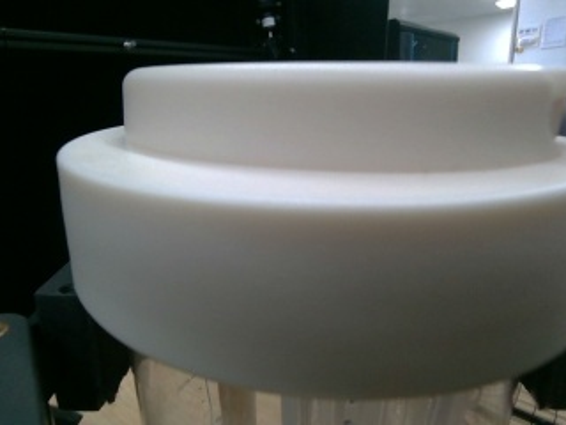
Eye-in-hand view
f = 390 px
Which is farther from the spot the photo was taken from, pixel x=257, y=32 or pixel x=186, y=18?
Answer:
Pixel x=257, y=32.
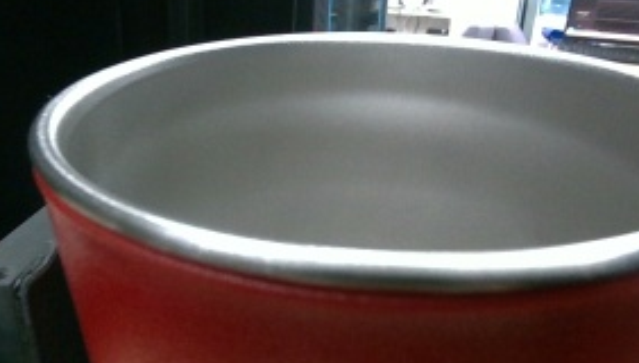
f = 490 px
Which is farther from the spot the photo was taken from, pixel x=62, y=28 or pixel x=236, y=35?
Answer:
Pixel x=236, y=35.
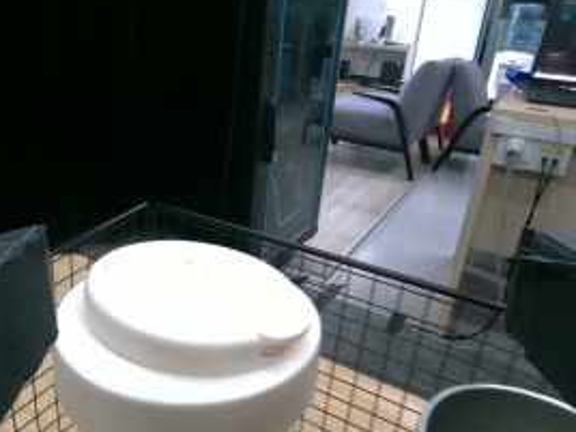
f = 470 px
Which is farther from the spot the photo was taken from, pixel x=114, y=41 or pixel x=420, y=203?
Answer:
Pixel x=420, y=203.
